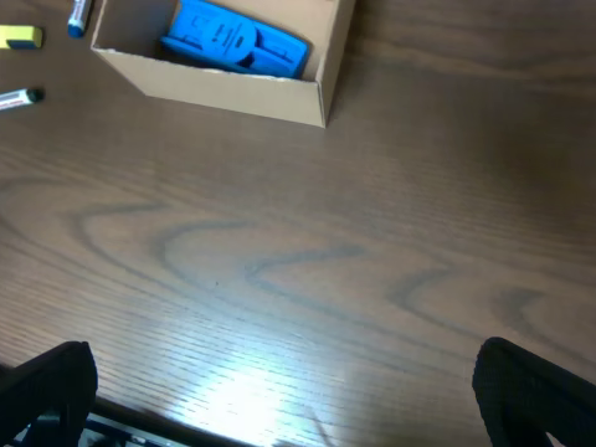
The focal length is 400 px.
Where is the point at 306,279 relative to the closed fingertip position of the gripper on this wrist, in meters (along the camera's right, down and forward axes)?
(0.012, 0.018, 0.283)

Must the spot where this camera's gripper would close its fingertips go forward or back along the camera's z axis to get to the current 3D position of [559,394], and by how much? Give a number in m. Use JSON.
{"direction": "back", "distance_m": 0.025}

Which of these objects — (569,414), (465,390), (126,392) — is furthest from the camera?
(126,392)

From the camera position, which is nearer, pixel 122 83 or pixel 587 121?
pixel 587 121

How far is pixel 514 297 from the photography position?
35.9 cm

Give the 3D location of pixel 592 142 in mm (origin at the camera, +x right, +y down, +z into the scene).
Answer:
(261, -72, 365)

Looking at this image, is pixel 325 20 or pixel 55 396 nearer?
pixel 55 396

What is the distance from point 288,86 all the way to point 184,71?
0.279 feet

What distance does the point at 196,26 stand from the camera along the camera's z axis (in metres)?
0.389

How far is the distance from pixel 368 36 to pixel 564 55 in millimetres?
179

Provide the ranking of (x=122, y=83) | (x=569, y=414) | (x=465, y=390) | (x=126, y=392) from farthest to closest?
(x=122, y=83)
(x=126, y=392)
(x=465, y=390)
(x=569, y=414)

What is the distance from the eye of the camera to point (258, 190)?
391mm

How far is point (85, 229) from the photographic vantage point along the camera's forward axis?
405mm

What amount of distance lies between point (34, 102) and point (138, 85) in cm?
14.3

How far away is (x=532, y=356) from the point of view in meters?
0.082

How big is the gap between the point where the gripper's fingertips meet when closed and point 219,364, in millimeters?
308

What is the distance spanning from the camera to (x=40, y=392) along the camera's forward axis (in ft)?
0.246

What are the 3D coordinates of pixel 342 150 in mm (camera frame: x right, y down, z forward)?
(42, -70, 387)

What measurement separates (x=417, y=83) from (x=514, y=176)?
0.123 metres

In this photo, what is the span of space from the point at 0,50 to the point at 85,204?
213 mm

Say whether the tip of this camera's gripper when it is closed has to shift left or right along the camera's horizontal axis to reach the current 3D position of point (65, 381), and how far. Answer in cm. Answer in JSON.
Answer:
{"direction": "left", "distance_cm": 4.5}

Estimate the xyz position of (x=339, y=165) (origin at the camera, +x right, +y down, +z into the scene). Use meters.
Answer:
(0.039, -0.055, 0.386)

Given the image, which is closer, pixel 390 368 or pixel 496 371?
pixel 496 371

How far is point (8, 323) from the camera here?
403 millimetres

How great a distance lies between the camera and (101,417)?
366mm

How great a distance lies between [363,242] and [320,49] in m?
0.195

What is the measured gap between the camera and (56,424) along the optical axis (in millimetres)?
82
